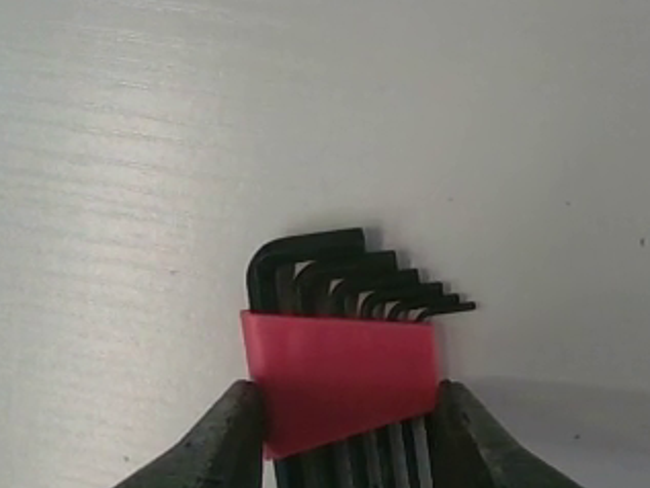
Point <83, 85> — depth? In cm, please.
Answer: 15.7 cm
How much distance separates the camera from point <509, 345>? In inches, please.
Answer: 5.8 in
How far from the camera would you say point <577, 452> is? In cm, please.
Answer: 14.6 cm
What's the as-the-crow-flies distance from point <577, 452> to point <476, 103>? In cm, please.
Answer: 6.7 cm
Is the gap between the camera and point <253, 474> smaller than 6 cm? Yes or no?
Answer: no
